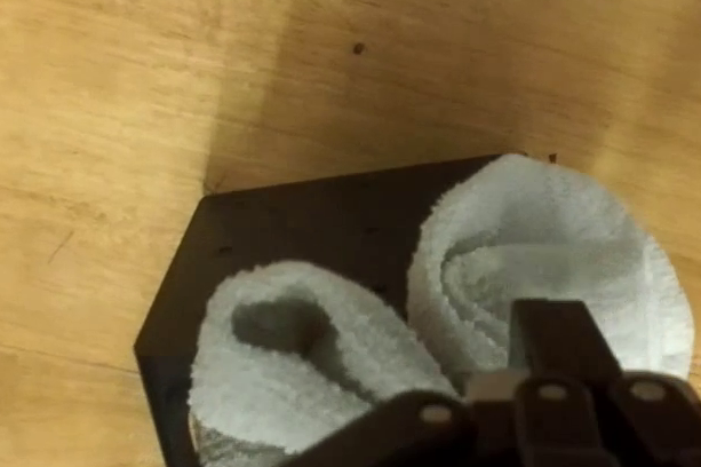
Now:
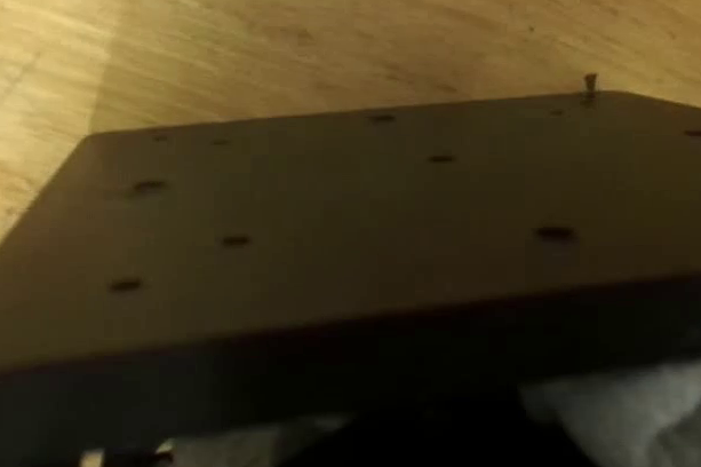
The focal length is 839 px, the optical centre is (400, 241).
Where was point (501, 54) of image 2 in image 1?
[491, 148]
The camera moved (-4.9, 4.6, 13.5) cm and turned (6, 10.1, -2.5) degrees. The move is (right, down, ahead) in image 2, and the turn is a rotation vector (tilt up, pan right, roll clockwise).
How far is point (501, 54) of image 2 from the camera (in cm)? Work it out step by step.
Match in image 1: (491, 148)
Lens distortion: small
With the camera's turn undone = (491, 148) rotated by (-6, -10.1, 2.5) degrees = (344, 237)
Disparity in y = 237 - 54 = 183 px
Pixels from centre = 237 - 241 = -4 px
Depth = (focal length · move down - pixels from centre · move ahead) / disparity = (839 · 4.6 - (-4) · 13.5) / 183 = (3859.4 - (-54)) / 183 = 3913.4 / 183 = 21.4 cm
